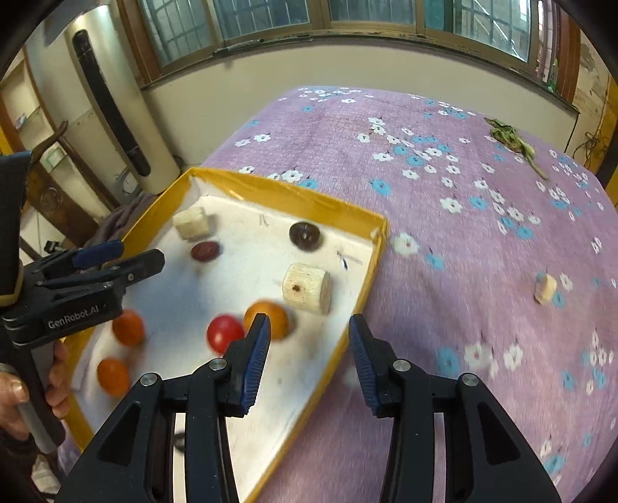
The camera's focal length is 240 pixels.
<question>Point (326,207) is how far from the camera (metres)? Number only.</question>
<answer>0.200</answer>
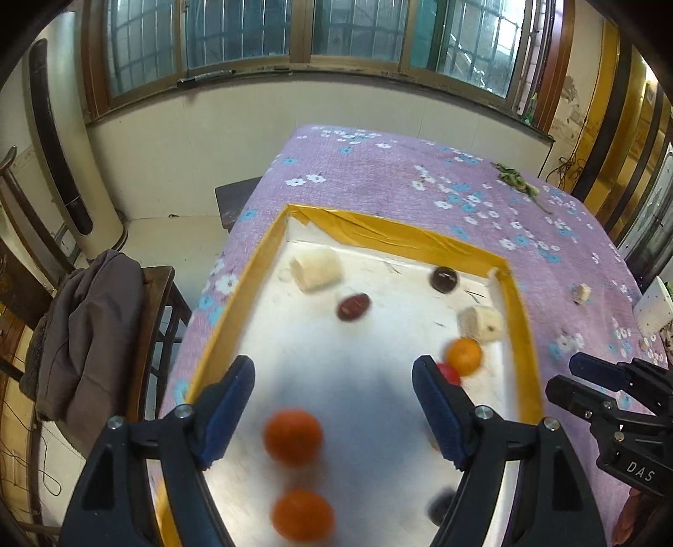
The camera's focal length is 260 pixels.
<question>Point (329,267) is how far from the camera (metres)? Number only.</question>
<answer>0.203</answer>
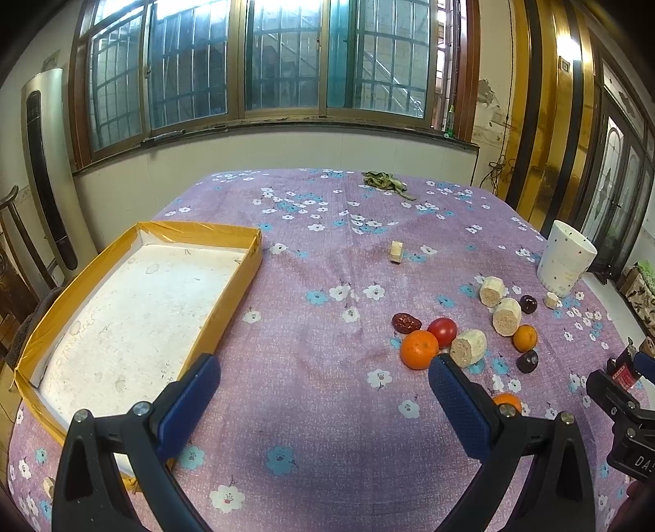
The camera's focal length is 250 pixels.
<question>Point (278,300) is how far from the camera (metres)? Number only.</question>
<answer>0.270</answer>
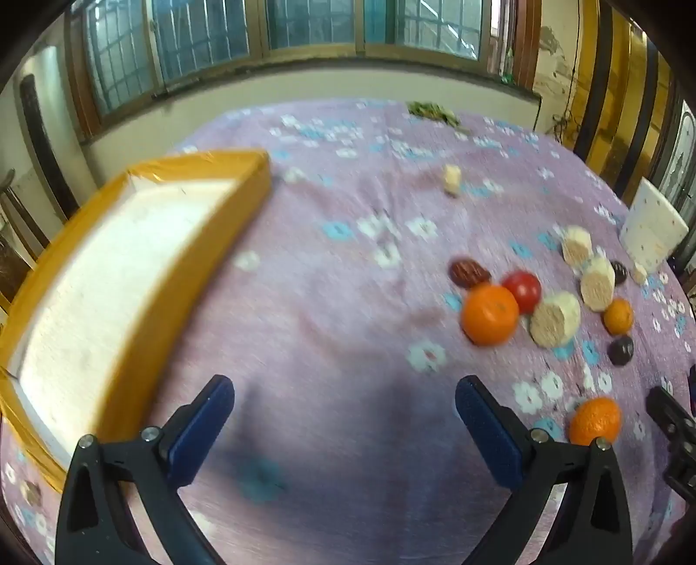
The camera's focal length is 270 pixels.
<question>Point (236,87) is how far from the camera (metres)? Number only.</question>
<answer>0.890</answer>
